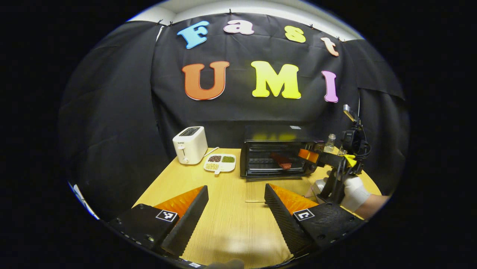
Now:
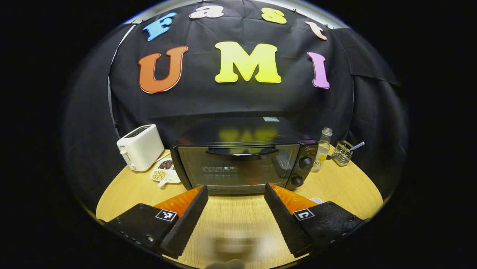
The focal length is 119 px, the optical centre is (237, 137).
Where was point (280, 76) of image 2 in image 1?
[300, 93]
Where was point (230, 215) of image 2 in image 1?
hidden
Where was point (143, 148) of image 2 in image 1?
[198, 145]
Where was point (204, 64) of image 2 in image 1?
[242, 80]
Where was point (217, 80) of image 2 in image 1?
[253, 94]
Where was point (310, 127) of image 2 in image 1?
[320, 134]
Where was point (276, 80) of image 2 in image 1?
[297, 97]
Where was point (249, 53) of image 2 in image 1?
[277, 72]
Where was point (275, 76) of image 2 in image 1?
[297, 93]
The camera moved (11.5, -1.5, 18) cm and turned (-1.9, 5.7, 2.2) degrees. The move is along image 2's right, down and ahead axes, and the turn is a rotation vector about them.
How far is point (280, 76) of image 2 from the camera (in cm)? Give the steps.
Match in image 1: (300, 93)
Lens distortion: too large to triangulate
Depth ≈ 50.4 cm
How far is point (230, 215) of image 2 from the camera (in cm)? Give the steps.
Match in image 1: hidden, so can't triangulate
Depth ≈ 23.7 cm
